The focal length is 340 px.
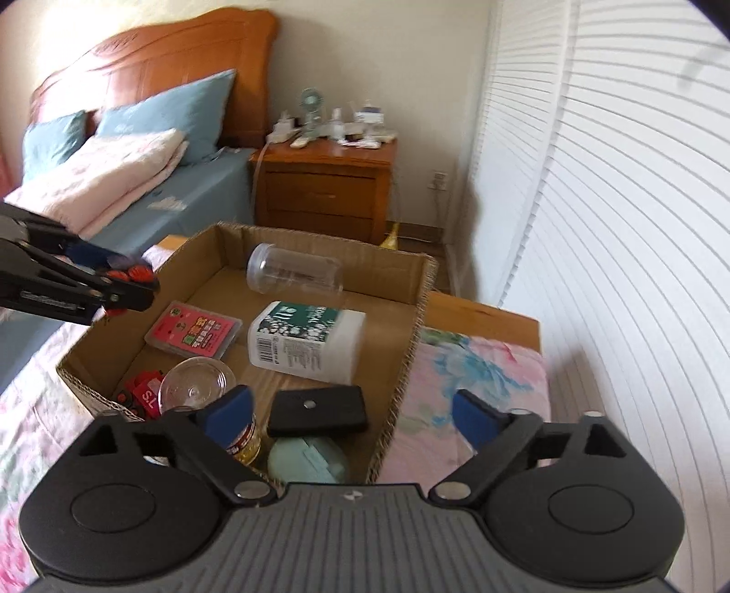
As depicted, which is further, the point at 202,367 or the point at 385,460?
the point at 385,460

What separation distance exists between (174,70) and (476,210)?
1.350m

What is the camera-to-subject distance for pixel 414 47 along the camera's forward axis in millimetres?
996

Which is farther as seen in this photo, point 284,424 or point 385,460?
point 385,460

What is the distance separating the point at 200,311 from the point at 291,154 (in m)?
0.861

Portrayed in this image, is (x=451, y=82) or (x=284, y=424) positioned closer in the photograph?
(x=284, y=424)

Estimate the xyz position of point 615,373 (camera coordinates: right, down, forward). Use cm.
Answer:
(29.8, 6.8, 29.9)

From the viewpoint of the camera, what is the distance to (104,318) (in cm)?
23.4

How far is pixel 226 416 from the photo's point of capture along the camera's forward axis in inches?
4.18

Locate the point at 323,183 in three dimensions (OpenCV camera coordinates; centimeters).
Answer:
(-9.6, -41.9, 104.1)

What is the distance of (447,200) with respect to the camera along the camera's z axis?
4.622 feet

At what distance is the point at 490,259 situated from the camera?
37.57 inches

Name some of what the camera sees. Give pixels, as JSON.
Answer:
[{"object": "cardboard box", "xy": [422, 292]}]

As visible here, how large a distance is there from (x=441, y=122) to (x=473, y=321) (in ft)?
3.805

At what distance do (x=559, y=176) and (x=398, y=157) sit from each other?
0.954 metres

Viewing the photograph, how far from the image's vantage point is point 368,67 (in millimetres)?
1074

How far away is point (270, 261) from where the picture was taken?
0.326m

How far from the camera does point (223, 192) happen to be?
3.048ft
